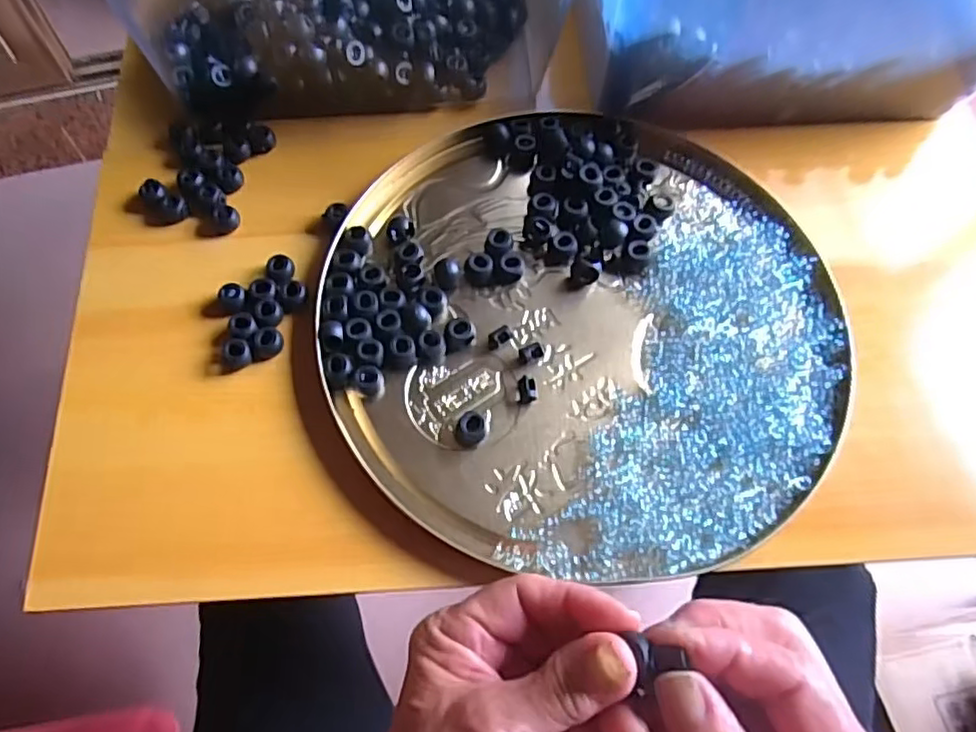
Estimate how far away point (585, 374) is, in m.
0.37
